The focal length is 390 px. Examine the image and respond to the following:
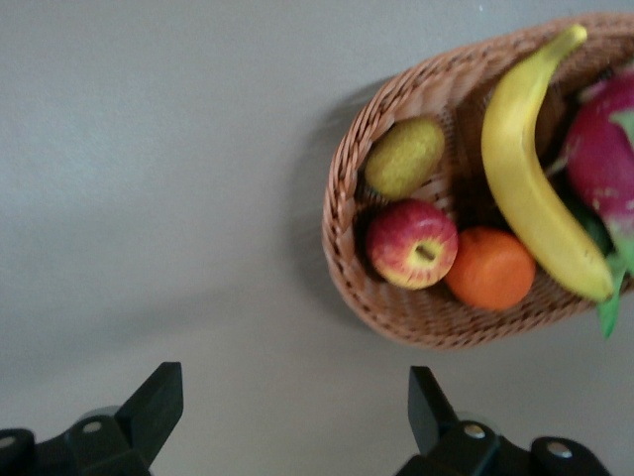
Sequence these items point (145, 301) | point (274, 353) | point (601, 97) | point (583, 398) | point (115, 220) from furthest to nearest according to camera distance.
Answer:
point (583, 398), point (274, 353), point (145, 301), point (115, 220), point (601, 97)

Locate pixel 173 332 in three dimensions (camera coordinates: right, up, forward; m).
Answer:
(-0.139, -0.086, 0.364)

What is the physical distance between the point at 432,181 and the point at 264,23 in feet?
0.63

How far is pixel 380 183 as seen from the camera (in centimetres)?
28.8

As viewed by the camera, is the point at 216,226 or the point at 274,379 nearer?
the point at 216,226

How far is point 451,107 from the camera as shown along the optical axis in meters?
0.33

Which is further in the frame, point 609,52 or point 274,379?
point 274,379

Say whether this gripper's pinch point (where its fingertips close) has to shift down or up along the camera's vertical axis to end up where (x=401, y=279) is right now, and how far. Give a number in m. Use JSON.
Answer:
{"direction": "up", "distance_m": 0.033}

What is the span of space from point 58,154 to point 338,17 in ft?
0.82

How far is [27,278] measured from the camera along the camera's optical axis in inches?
13.01

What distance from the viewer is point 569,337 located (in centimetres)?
43.3

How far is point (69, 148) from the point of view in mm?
307

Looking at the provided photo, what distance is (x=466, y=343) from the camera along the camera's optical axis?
13.36 inches

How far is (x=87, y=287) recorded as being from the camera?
1.116ft

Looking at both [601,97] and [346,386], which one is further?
[346,386]

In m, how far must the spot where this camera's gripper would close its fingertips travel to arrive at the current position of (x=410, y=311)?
0.20

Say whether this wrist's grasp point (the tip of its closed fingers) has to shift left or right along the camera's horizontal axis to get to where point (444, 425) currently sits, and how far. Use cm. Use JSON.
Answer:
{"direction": "right", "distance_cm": 4.7}

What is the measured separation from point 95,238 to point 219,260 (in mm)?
106

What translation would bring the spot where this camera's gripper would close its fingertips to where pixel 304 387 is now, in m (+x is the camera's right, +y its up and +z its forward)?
(-0.006, -0.089, 0.237)

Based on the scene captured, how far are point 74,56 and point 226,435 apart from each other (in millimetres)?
376

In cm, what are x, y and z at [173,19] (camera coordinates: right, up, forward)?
(-11.2, 17.1, 29.2)

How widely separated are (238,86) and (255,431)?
13.51 inches

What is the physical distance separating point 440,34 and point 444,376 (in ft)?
1.12

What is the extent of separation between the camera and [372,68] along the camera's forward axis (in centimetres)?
32.3

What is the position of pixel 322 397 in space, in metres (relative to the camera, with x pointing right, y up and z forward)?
(0.002, -0.165, 0.408)

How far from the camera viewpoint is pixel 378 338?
39.8cm

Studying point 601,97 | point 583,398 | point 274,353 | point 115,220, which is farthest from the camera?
point 583,398
